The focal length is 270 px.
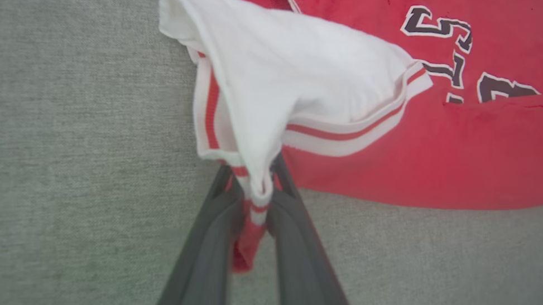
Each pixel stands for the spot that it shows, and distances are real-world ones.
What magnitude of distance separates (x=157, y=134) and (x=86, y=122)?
0.032 m

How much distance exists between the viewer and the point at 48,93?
12.0 cm

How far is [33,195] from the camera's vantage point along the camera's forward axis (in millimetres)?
113

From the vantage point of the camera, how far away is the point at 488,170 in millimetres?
190

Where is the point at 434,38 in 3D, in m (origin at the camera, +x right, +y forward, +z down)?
(0.119, 0.194, -0.084)

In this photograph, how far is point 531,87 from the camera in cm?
22.0

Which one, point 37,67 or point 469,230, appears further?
point 469,230

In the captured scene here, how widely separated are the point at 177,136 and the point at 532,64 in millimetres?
298

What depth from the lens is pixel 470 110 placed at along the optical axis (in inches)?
7.53

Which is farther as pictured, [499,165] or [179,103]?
[499,165]

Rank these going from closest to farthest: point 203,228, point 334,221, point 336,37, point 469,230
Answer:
1. point 203,228
2. point 336,37
3. point 334,221
4. point 469,230

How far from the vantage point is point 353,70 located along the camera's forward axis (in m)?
0.132

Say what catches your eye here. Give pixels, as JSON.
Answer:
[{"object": "folded white sleeve", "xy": [291, 72]}]

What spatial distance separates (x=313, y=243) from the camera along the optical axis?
0.068 metres

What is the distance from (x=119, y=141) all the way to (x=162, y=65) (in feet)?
0.144

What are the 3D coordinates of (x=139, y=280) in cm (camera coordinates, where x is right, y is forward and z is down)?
(-6.0, 12.4, 5.8)

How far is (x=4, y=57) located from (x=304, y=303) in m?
0.162

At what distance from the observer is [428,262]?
174 millimetres
